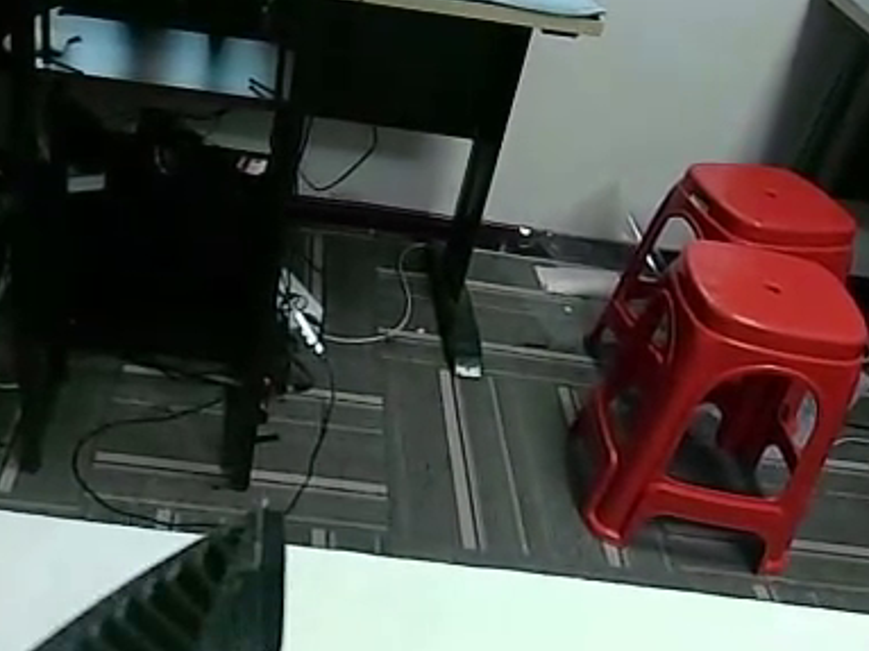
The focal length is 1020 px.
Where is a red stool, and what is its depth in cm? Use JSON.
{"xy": [761, 325], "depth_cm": 152.2}
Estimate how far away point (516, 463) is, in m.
1.840
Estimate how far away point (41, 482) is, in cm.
163.9
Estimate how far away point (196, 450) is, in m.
1.745
